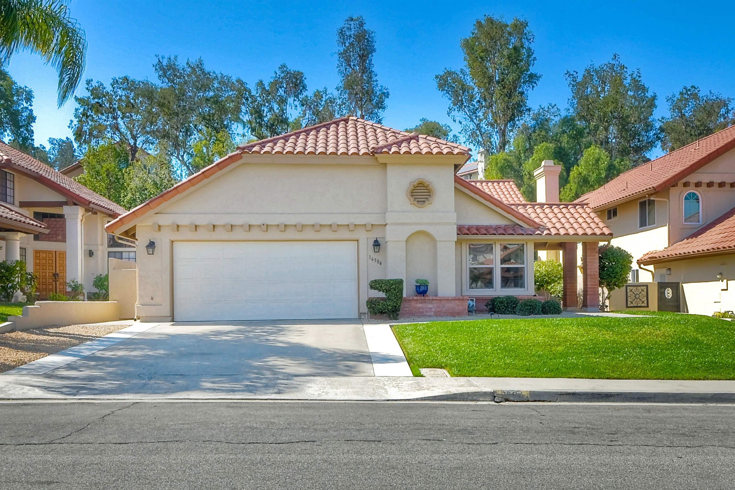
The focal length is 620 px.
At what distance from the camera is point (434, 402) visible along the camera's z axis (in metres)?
8.93

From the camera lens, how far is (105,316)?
1848 cm

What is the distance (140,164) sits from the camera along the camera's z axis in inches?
1442

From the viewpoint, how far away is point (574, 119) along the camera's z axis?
147 feet

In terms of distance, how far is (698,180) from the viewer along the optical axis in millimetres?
23672

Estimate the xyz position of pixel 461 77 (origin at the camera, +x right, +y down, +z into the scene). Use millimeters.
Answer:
(6554, -11680, 43344)

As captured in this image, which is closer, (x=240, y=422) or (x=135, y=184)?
(x=240, y=422)

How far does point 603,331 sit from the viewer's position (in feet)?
43.3

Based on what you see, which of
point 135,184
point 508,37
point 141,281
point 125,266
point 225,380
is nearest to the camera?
point 225,380

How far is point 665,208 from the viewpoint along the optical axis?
24.0m

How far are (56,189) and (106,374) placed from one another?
17.1m

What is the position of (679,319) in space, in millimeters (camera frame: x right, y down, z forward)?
(7601, 1824, 15148)

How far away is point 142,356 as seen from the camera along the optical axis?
1198 cm

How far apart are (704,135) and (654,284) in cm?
2997

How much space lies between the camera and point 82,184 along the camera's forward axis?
33938mm

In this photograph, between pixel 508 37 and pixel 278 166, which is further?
pixel 508 37

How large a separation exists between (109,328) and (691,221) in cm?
2090

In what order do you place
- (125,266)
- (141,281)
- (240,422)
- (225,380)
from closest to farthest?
(240,422) → (225,380) → (141,281) → (125,266)

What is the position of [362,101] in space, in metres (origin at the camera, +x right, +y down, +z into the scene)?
(-0.37, -9.78, 42.28)

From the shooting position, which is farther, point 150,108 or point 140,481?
point 150,108

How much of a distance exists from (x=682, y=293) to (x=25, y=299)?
79.2 ft

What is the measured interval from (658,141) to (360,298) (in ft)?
123

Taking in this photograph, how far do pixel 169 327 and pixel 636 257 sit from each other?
64.6ft
